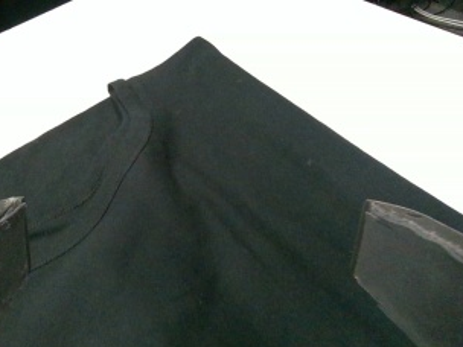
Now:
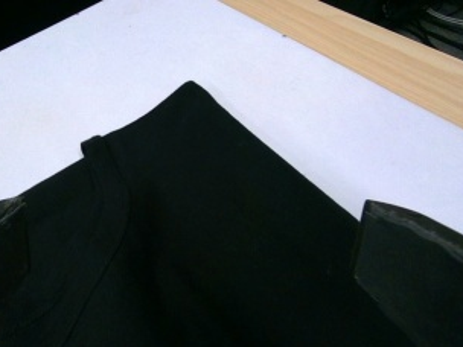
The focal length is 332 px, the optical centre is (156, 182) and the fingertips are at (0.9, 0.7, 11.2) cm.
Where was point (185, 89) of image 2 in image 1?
[194, 43]
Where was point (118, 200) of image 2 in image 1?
[141, 125]
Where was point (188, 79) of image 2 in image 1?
[196, 35]
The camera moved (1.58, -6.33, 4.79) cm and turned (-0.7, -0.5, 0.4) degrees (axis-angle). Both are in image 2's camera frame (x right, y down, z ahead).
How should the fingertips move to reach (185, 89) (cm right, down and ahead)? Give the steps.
In image 1: (194, 43)
Lens distortion: small
Without the rotation = (194, 43) rotated by (0.7, 0.5, -0.4) degrees = (196, 38)
Shift in y = 38 - 89 = -51 px
Pixels from centre = 38 - 182 = -144 px
Depth = (focal length · move down - pixels from centre · move ahead) / shift = (332 · (-6.33) - (-144) · 4.79) / (-51) = (-2101.56 - (-689.76)) / (-51) = -1411.8 / (-51) = 27.7 cm
Right of the camera = (x - centre x) · depth / focal length = (185 - 156) · 27.7 / 332 = 2.4 cm
Down from the camera = (y - centre y) · depth / focal length = (89 - 182) · 27.7 / 332 = -7.8 cm
Offset = (right, down, depth) - fingertips = (2.4, -7.8, 27.7) - (0.9, 0.7, 11.2) = (1.5, -8.5, 16.5) cm
Would the fingertips close on that exact spot? no
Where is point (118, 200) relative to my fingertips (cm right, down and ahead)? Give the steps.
In image 1: (141, 125)
Lens distortion: small
Without the rotation = (141, 125) rotated by (0.7, 0.5, -0.4) degrees = (143, 121)
Shift in y = 121 - 200 = -79 px
Pixels from centre = 121 - 182 = -61 px
Depth = (focal length · move down - pixels from centre · move ahead) / shift = (332 · (-6.33) - (-61) · 4.79) / (-79) = (-2101.56 - (-292.19)) / (-79) = -1809.37 / (-79) = 22.9 cm
Right of the camera = (x - centre x) · depth / focal length = (118 - 156) · 22.9 / 332 = -2.6 cm
Down from the camera = (y - centre y) · depth / focal length = (200 - 182) · 22.9 / 332 = 1.2 cm
Offset = (right, down, depth) - fingertips = (-2.6, 1.2, 22.9) - (0.9, 0.7, 11.2) = (-3.5, 0.5, 11.7) cm
Would the fingertips close on that exact spot? no
